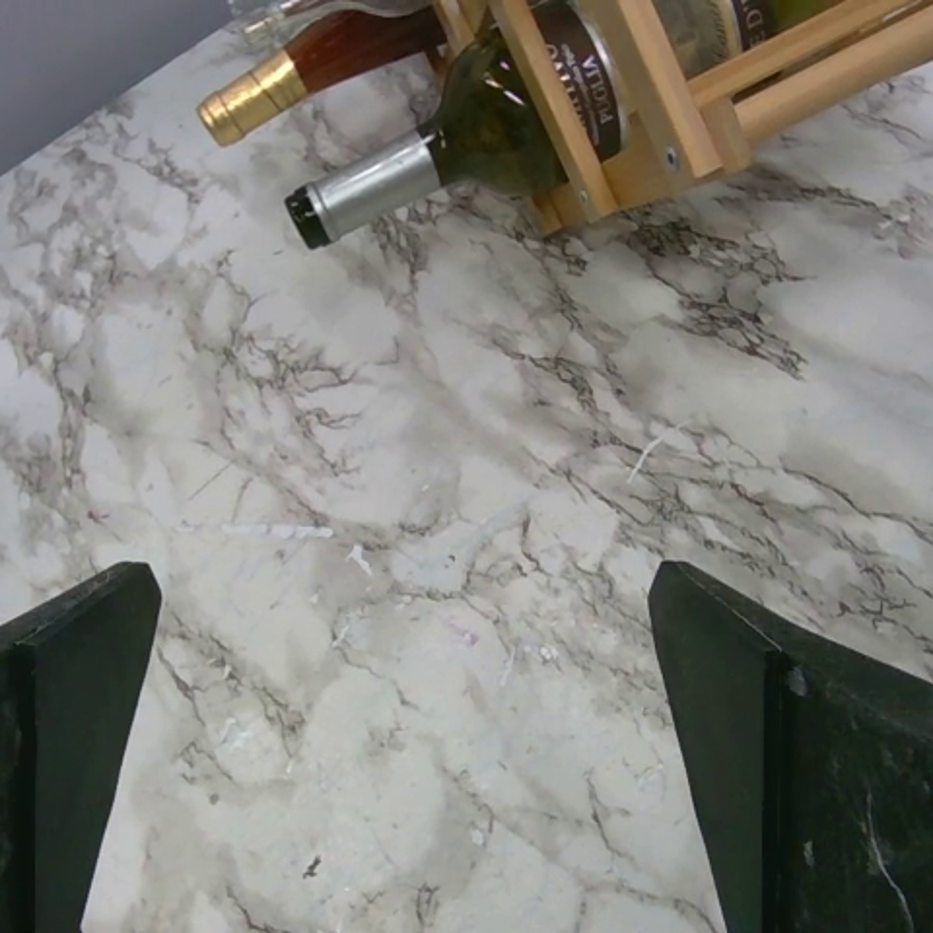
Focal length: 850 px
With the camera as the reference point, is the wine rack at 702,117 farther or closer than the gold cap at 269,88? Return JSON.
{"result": "closer"}
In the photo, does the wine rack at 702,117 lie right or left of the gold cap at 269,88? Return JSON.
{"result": "right"}
